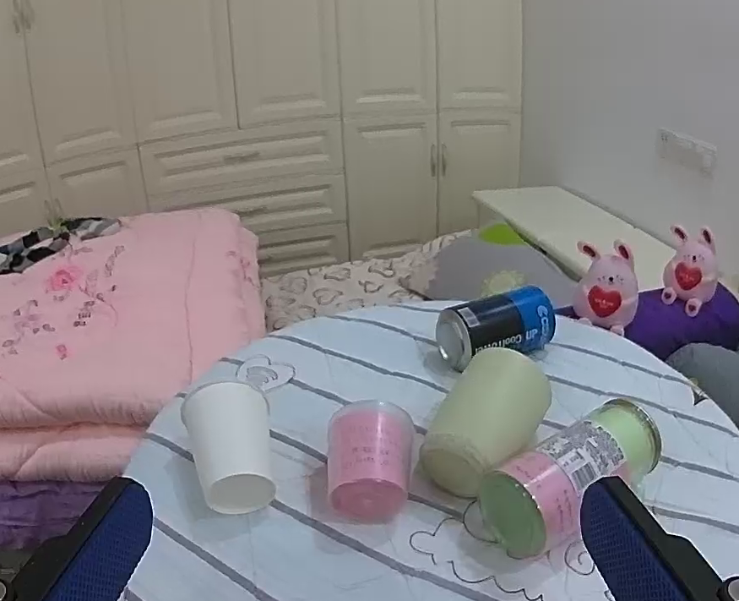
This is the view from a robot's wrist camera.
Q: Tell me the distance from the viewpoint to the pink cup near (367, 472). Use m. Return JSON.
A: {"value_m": 0.33}
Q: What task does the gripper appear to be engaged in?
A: The gripper appears to be positioned to pick up or arrange the cups and cans on the table.
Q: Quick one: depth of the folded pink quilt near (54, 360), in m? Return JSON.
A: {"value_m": 0.82}
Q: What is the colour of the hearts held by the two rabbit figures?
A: Red
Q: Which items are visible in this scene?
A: The scene contains several cups and cans on a cloth-covered table, two rabbit figures, a folded quilt and a wardrobe.
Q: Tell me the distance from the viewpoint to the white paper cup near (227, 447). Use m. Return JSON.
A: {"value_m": 0.35}
